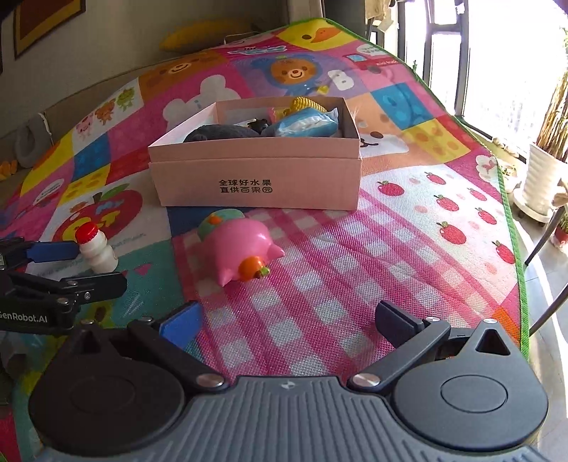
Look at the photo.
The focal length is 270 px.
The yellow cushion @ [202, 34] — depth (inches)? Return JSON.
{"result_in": 31.5}
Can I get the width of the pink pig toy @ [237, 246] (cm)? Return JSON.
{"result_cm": 4.5}
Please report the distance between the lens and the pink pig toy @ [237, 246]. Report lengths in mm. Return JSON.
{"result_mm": 160}
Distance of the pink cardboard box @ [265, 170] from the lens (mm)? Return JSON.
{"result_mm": 221}
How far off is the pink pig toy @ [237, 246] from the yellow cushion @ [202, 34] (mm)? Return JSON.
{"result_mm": 1101}
